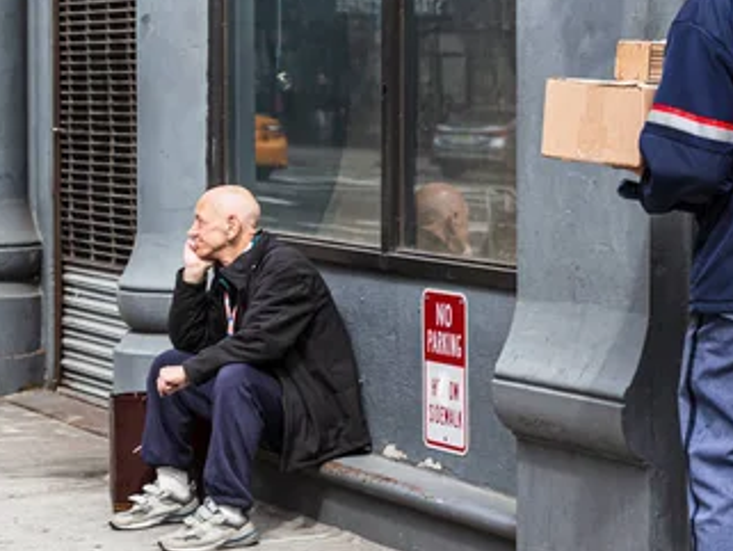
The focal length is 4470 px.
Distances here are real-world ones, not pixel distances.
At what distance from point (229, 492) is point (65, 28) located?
6533mm

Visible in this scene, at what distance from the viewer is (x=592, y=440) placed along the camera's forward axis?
437 inches

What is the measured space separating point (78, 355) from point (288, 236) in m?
5.00

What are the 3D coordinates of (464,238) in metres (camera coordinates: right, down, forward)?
(0.30, -0.11, 13.58)

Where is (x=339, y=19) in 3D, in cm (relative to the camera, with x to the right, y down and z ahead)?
(-9, -85, 1490)

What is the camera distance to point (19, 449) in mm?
17831

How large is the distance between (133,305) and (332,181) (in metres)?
2.23

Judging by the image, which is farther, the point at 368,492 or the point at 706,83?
the point at 368,492

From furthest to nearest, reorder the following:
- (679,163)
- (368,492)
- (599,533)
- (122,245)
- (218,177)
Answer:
(122,245), (218,177), (368,492), (599,533), (679,163)

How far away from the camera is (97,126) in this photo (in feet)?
64.6

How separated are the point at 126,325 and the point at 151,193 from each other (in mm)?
2075

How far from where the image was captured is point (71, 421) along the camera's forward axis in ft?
62.5

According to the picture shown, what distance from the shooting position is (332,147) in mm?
15069

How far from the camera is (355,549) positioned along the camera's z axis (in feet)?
45.8

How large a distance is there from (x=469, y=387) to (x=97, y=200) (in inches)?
266

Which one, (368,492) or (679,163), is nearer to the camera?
(679,163)

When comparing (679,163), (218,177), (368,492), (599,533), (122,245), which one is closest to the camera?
(679,163)

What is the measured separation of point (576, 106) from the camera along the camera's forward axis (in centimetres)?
1006

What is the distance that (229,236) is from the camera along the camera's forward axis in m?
14.4

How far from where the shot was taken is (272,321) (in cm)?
1402

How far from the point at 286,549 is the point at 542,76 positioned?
2.87 meters

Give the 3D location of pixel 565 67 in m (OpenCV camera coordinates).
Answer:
(0.51, -0.53, 11.43)

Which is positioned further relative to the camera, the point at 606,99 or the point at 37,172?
the point at 37,172
